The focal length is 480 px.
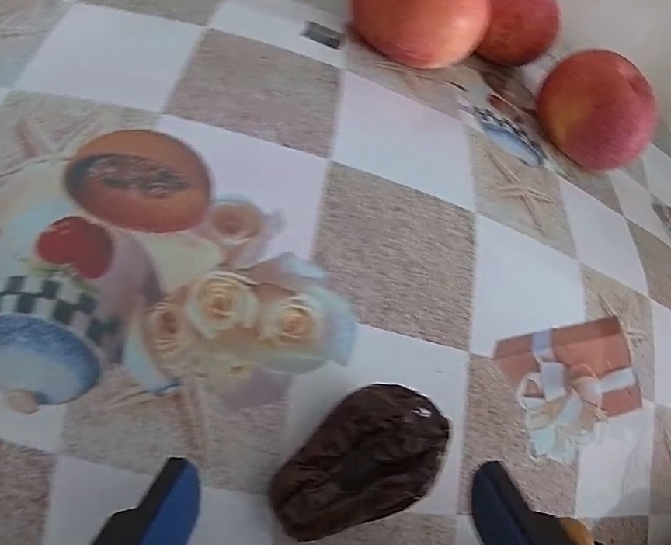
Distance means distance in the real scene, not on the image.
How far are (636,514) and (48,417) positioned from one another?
256 mm

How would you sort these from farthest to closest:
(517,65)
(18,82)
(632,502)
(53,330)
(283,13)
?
(517,65), (283,13), (632,502), (18,82), (53,330)

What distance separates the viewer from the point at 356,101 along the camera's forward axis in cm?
20.4

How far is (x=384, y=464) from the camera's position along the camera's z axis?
0.380 feet

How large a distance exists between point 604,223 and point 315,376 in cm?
20.4

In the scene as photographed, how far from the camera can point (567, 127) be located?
24.9cm

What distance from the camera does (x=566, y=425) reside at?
181mm

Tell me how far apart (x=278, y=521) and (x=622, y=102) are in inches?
10.66

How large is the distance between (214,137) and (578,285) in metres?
0.177

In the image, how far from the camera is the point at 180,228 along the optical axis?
15.1 cm

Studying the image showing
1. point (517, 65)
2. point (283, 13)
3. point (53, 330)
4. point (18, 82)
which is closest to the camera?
point (53, 330)

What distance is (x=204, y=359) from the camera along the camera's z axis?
138mm

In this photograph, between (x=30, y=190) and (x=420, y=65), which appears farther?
(x=420, y=65)

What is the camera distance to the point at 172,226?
0.492 ft

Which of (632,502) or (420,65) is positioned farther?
(420,65)

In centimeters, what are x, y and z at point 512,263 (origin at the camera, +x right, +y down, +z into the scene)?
(7.7, -0.5, 19.9)

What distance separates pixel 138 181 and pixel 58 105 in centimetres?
5.0

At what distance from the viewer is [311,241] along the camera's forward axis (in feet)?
0.548

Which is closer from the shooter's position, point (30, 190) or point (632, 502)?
point (30, 190)

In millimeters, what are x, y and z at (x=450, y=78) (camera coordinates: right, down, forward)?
(66, -114, 256)

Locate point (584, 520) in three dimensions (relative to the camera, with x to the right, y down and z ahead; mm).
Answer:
(110, 104, 167)

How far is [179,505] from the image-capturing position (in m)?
0.090

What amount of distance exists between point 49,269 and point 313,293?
87 mm
